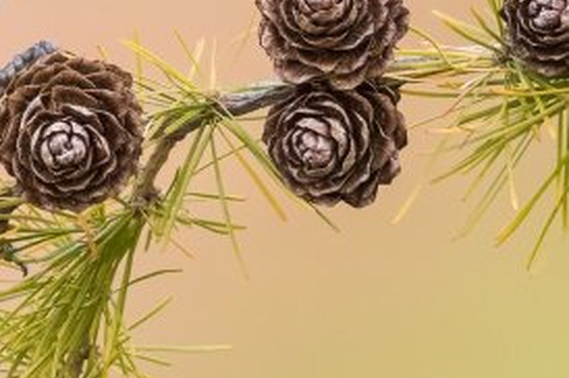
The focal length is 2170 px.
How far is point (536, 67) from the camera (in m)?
0.337
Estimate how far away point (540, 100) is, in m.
0.337
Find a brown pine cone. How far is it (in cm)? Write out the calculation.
Position in the image: (69, 131)
Endpoints: (65, 208), (73, 57)
Size in pixels = sqrt((73 - 65)^2 + (208 - 57)^2) = 151 px
Real size ≈ 2.4 cm
Depth = focal length * real size / size in pixels = 2170 * 2.4 / 151 = 34.5 cm
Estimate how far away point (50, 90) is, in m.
0.347
